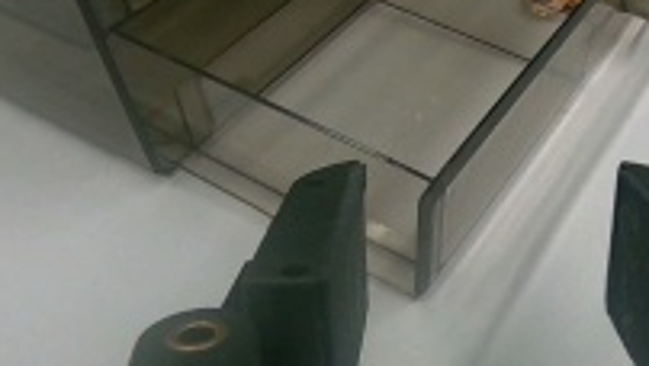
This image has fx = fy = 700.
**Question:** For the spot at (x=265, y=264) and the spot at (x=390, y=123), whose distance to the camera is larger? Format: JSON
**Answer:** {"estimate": "spot at (x=390, y=123)"}

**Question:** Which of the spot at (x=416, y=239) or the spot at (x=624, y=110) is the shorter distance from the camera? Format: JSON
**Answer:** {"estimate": "spot at (x=416, y=239)"}

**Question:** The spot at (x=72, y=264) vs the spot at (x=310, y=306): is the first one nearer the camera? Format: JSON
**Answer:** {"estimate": false}

